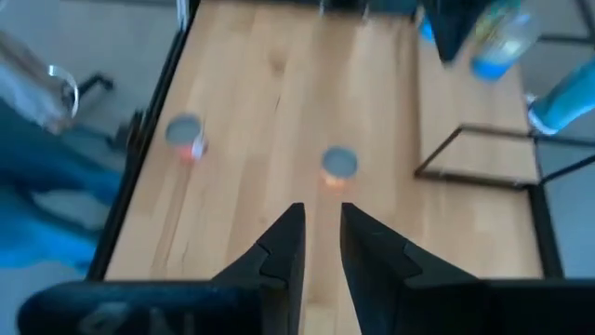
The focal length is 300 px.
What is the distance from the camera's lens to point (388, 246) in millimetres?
72

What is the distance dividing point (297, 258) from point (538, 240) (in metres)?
0.608

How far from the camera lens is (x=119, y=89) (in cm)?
161.9

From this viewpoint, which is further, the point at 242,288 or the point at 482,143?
the point at 482,143

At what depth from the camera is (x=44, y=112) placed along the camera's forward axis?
1.009 meters

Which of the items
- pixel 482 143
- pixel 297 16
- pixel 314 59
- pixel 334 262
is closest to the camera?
pixel 334 262

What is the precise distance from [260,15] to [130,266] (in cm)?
60.3

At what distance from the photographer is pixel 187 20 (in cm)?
67.3

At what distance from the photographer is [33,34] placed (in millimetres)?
1771

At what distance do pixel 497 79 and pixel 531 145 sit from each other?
14.6 centimetres

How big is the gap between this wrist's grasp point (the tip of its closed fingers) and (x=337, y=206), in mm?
430

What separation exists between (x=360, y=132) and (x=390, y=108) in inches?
3.43

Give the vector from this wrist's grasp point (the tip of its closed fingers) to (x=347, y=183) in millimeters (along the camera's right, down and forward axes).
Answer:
(83, 14, 438)

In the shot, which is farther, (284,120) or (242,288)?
(284,120)

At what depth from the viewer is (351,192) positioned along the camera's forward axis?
21.32 inches

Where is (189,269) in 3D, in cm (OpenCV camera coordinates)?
(-17.5, 17.0, 49.2)

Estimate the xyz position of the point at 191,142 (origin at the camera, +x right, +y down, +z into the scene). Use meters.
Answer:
(-0.182, -0.040, 0.523)

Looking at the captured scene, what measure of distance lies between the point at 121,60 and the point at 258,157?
1571mm

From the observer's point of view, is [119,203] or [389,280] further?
[119,203]

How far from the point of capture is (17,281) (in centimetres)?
122.6

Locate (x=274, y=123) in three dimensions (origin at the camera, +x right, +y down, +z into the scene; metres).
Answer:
(-0.042, -0.085, 0.599)

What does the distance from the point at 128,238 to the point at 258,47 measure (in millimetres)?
470

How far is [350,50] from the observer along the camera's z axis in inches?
26.37

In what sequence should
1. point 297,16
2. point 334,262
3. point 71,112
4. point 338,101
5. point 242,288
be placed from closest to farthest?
point 242,288, point 334,262, point 338,101, point 297,16, point 71,112

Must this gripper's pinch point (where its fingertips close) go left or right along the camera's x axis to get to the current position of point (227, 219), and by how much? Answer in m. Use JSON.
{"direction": "left", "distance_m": 0.130}

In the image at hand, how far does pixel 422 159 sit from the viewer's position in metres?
0.536

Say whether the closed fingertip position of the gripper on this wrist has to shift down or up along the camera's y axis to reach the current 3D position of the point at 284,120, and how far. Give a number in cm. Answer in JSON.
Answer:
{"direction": "up", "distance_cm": 10.9}
